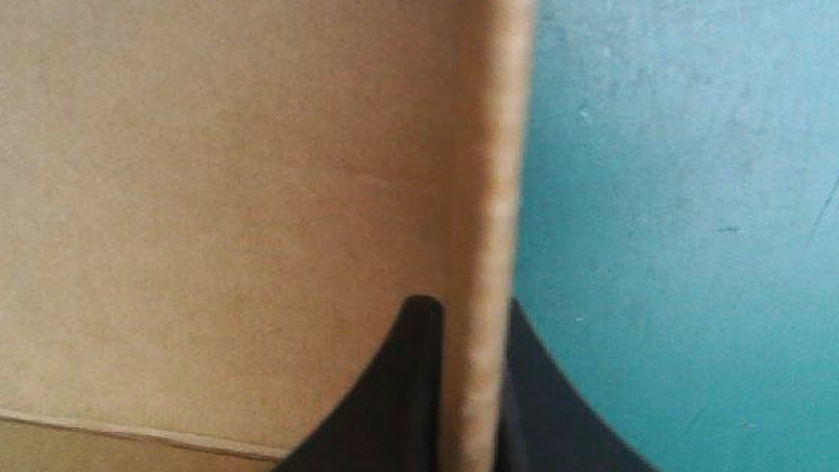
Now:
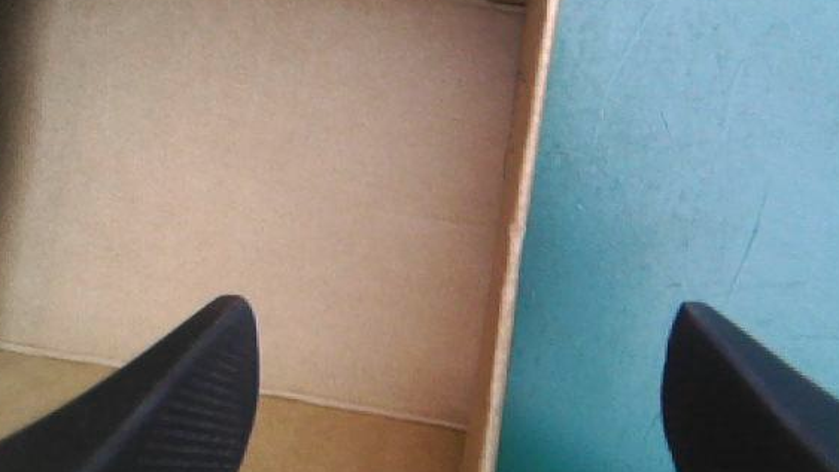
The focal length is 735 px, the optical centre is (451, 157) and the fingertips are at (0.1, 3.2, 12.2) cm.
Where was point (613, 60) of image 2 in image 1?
out of view
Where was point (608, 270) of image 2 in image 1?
[627, 210]
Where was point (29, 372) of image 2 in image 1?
out of view
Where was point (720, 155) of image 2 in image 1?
[808, 23]
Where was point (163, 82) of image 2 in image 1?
out of view
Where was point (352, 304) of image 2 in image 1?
[229, 307]
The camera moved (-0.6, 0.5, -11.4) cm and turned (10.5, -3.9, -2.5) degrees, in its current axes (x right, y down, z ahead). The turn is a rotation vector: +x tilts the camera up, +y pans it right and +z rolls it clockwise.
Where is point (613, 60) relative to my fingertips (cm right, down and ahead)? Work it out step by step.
Match in image 1: out of view, so can't triangulate
Depth by eye ≈ 29.6 cm
Right of the camera = (x - centre x) * depth / focal length = (613 - 451) * 29.6 / 735 = 6.5 cm
Down from the camera = (y - centre y) * depth / focal length = (60 - 157) * 29.6 / 735 = -3.9 cm
From the fingertips = (right, down, depth) - fingertips = (6.5, -3.9, 29.6) - (0.1, 3.2, 12.2) = (6.4, -7.1, 17.4) cm
Is that point where the fingertips would close? no
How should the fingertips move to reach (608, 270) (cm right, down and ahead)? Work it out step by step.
Match in image 1: (627, 210)
Lens distortion: small
Corrected for the turn = (627, 210) rotated by (-10.5, 3.9, 2.5) degrees = (682, 360)
Shift in y = 360 - 270 = 90 px
Pixels from centre = 360 - 157 = 203 px
Depth = (focal length * move down - pixels from centre * move ahead) / shift = (735 * 0.5 - 203 * (-11.4)) / 90 = (367.5 - (-2314.2)) / 90 = 2681.7 / 90 = 29.8 cm
Right of the camera = (x - centre x) * depth / focal length = (608 - 451) * 29.8 / 735 = 6.4 cm
Down from the camera = (y - centre y) * depth / focal length = (270 - 157) * 29.8 / 735 = 4.6 cm
From the fingertips = (right, down, depth) - fingertips = (6.4, 4.6, 29.8) - (0.1, 3.2, 12.2) = (6.3, 1.4, 17.6) cm
Is that point where the fingertips would close? no
